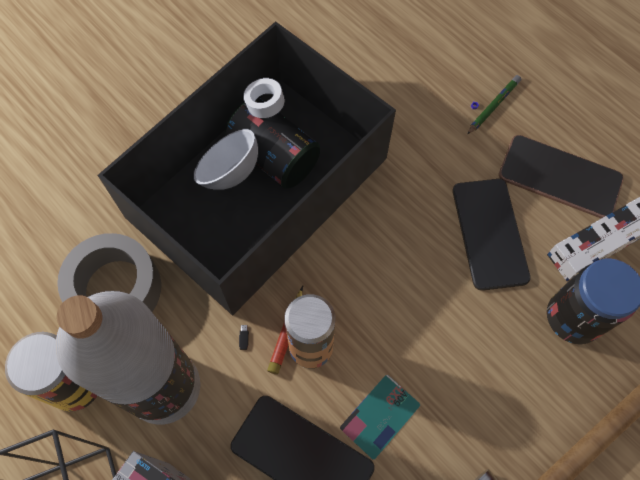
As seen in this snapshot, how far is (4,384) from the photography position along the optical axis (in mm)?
796

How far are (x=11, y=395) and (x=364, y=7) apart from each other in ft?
2.388

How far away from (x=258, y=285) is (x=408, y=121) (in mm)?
320

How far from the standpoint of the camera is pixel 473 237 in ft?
2.827

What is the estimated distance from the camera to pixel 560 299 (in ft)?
2.557

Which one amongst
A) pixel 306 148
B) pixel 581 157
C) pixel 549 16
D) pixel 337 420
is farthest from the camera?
pixel 549 16

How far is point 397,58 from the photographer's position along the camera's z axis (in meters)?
0.979

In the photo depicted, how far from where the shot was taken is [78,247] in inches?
31.95

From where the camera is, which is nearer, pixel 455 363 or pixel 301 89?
pixel 455 363

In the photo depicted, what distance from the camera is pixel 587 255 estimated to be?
82.3 cm

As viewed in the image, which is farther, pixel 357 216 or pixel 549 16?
pixel 549 16

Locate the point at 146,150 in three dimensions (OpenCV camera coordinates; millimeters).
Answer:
(-210, -109, 807)

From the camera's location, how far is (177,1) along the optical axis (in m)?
1.018

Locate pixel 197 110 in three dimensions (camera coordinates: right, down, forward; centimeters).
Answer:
(-15.4, -16.3, 83.9)

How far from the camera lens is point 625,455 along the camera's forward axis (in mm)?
767

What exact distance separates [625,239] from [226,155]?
516 millimetres

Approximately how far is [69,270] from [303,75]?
393 millimetres

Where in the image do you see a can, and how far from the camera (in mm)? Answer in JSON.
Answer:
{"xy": [43, 374], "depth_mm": 679}
